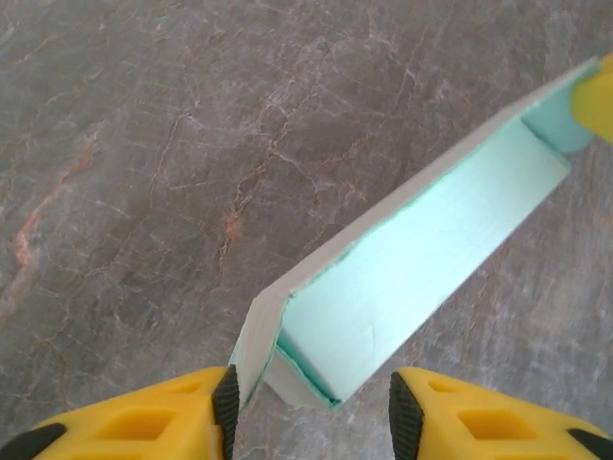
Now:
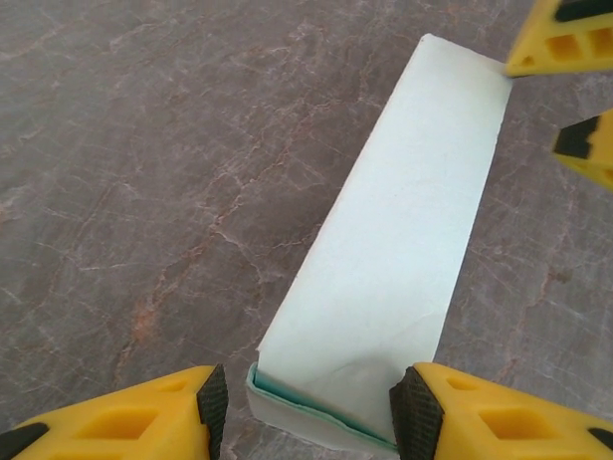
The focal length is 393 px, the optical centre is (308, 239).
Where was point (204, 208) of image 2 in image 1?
[260, 134]
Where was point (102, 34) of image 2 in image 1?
out of view
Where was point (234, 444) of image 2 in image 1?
hidden
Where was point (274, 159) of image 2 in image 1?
[308, 91]
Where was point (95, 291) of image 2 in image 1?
[187, 204]
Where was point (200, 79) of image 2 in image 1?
[231, 19]
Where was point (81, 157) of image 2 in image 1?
[144, 95]
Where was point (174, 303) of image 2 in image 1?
[253, 210]
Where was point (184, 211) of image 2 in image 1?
[244, 137]
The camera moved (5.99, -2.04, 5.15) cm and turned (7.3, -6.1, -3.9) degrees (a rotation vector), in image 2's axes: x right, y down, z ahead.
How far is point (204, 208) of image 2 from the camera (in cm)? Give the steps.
Same point in image 1: (260, 134)
Lens distortion: small
With the camera's turn undone = (260, 134) rotated by (-7.3, 6.1, 3.9) degrees = (308, 185)
Parallax in x = 308 - 204 = 104 px
Pixels from centre = 308 - 308 = 0 px
Depth = (focal length * move right - pixels from centre * move ahead) / parallax = (393 * 5.99 - 0 * 5.15) / 104 = (2354.07 - 0) / 104 = 2354.07 / 104 = 22.6 cm
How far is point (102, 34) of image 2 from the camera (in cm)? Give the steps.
Same point in image 1: out of view, so can't triangulate
Estimated depth: about 28.2 cm
